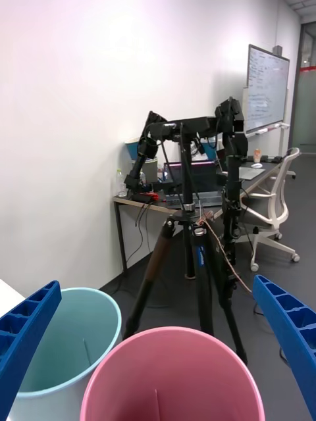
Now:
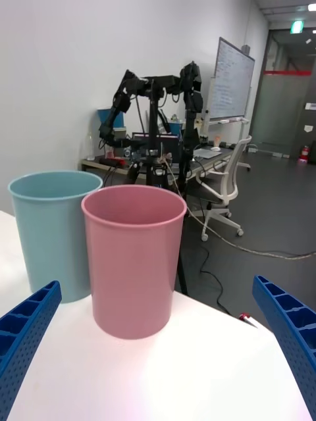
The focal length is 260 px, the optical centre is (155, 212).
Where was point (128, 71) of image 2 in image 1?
[151, 112]
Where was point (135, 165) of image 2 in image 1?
[169, 223]
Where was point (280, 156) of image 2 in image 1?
out of view
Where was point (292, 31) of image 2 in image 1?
out of view
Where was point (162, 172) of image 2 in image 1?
[203, 230]
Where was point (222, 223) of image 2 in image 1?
[272, 247]
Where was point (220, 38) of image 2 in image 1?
[250, 45]
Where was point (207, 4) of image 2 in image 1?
[231, 13]
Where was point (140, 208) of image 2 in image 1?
[181, 360]
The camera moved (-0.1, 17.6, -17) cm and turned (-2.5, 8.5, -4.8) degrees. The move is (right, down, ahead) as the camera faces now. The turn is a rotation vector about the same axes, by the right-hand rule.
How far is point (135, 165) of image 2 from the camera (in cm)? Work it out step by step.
Match in image 1: (169, 223)
Lens distortion: small
Corrected for the turn = (169, 223) rotated by (2.5, -8.5, 4.8) degrees = (130, 211)
Shift in y = 211 - 165 = 46 px
Pixels from centre = 211 - 212 = -1 px
Depth = (focal length * move down - pixels from centre * move ahead) / shift = (260 * 17.6 - (-1) * (-17)) / 46 = (4576 - 17) / 46 = 4559 / 46 = 99.1 cm
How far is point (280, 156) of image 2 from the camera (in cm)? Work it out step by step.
Match in image 1: out of view, so can't triangulate
Estimated depth: about 623.0 cm
